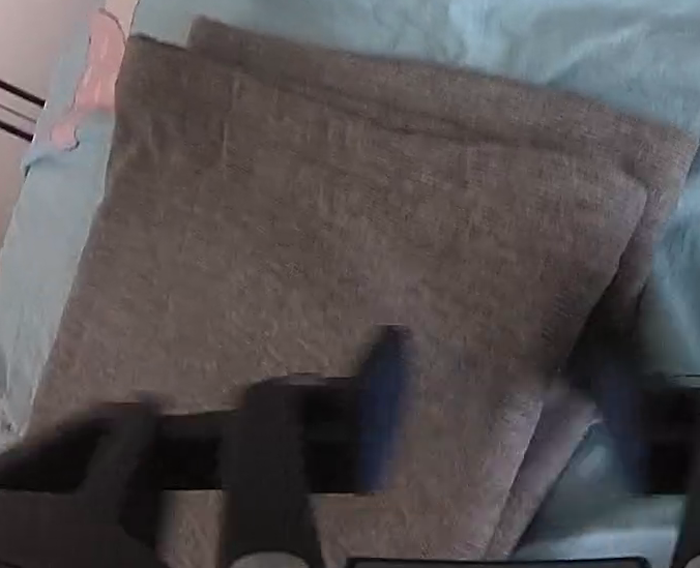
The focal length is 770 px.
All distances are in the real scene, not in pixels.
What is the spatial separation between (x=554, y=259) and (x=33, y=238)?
396 mm

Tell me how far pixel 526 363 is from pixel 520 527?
0.04 meters

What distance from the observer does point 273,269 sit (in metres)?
0.24

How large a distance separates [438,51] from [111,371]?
0.587ft

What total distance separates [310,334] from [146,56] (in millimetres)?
156

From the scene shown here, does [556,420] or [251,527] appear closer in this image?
[251,527]

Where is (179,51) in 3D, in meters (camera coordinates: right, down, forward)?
(-0.071, -0.091, 0.299)

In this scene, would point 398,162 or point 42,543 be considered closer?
point 42,543

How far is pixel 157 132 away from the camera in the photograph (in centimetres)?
30.1

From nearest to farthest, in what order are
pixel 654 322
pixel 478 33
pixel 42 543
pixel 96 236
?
pixel 42 543
pixel 654 322
pixel 478 33
pixel 96 236

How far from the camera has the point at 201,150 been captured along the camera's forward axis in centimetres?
28.3

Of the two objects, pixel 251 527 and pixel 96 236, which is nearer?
pixel 251 527

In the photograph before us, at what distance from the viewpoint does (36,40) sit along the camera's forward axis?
49.78 inches

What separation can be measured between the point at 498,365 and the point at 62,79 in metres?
0.45

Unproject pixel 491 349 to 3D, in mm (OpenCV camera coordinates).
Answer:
(31, 15, 171)

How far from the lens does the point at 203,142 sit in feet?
0.93

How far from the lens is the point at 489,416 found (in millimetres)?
169

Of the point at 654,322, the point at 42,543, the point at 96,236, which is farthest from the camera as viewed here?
the point at 96,236

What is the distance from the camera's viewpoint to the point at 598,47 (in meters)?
0.18

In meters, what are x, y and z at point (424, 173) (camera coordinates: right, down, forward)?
(0.019, -0.029, 0.200)

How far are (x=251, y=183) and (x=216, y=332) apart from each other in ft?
0.17

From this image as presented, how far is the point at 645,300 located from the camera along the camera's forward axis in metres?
0.15

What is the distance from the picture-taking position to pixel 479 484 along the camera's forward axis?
0.553 ft
